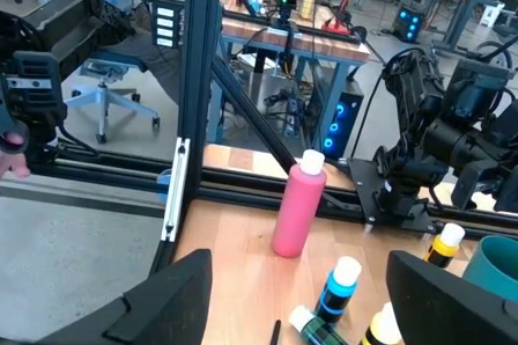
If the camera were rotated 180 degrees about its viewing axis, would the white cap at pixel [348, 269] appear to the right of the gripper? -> no
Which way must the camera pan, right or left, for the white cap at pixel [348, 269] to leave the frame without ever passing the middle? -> left
